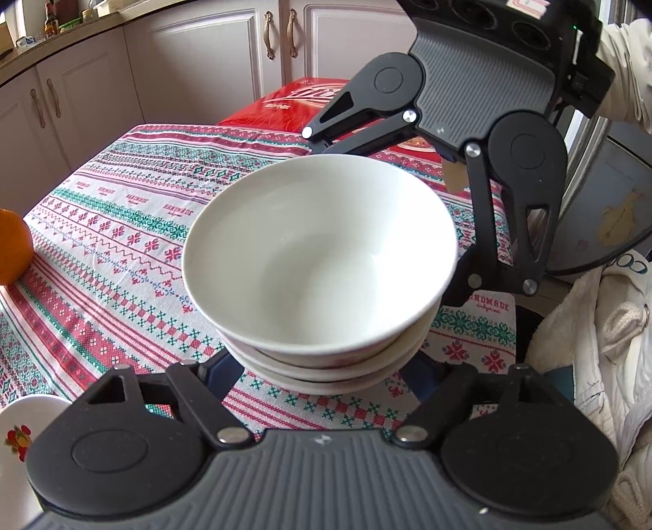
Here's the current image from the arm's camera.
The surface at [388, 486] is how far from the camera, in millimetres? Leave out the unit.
43
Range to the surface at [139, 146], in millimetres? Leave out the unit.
376
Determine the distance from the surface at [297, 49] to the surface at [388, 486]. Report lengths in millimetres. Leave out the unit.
867
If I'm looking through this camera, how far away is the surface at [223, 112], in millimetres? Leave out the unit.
842
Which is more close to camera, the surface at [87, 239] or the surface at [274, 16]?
surface at [87, 239]
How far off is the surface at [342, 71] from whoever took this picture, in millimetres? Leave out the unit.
654
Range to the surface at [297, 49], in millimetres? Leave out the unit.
637
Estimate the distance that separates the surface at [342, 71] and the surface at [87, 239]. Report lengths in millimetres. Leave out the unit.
700
